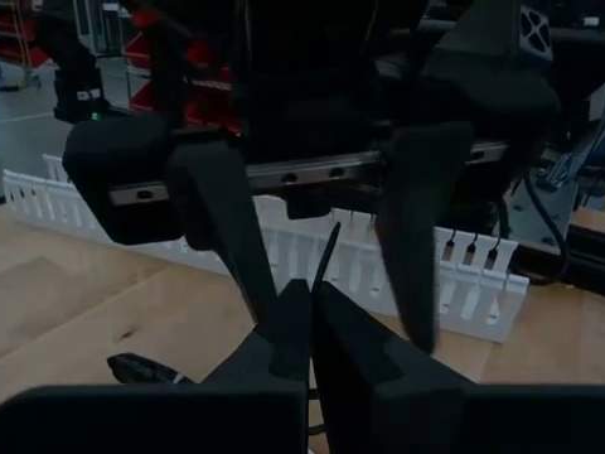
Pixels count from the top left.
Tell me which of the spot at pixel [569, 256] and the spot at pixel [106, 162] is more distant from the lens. spot at pixel [569, 256]
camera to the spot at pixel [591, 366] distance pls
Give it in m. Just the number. 0.253
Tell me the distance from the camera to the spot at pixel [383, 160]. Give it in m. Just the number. 0.162
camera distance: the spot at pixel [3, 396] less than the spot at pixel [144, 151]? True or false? false
